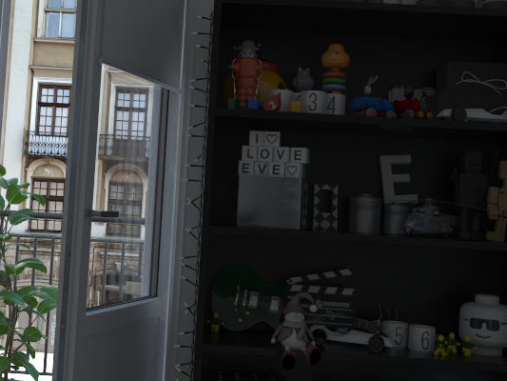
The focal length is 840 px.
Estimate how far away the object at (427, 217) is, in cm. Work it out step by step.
Edge pixels: (382, 210), (486, 217)
Physical span ≈ 28.6 cm
Apparent span = √((486 - 382)² + (217 - 210)²) = 104 px
Depth = focal length · physical span / apparent span = 840 · 28.6 / 104 = 231.0 cm
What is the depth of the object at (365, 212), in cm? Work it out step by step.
Edge pixels: (365, 194), (365, 234)
Physical span ≈ 11.6 cm
Apparent span = 234 - 194 = 40 px
Depth = focal length · physical span / apparent span = 840 · 11.6 / 40 = 243.6 cm
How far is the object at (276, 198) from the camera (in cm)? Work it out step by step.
Edge pixels: (237, 203), (307, 203)
Physical span ≈ 19.0 cm
Apparent span = 307 - 237 = 70 px
Depth = focal length · physical span / apparent span = 840 · 19.0 / 70 = 228.0 cm
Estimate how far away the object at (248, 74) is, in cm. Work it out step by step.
Edge pixels: (246, 40), (246, 109)
Physical span ≈ 18.7 cm
Apparent span = 109 - 40 = 69 px
Depth = focal length · physical span / apparent span = 840 · 18.7 / 69 = 227.7 cm
